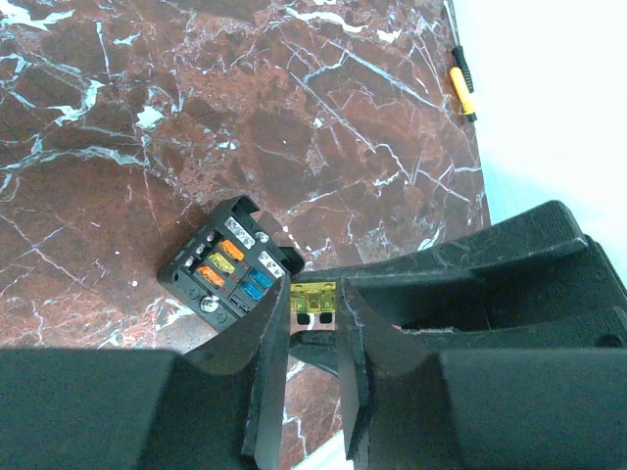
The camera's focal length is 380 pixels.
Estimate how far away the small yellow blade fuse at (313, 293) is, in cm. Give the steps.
Real size ≈ 1.2 cm
Edge pixels: (313, 282), (313, 313)
Size in the image = 313 − 282 = 31 px
Depth = focal length × real size / size in the image = 380 × 1.2 / 31 = 14.7 cm
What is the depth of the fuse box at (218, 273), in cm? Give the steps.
Real size ≈ 8.4 cm
Edge pixels: (185, 303), (265, 232)
Size in the image = √((265 − 185)² + (303 − 232)²) = 107 px
Depth = focal length × real size / size in the image = 380 × 8.4 / 107 = 29.8 cm
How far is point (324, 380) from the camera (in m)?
0.38
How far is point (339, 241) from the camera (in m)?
0.40
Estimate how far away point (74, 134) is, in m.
0.25
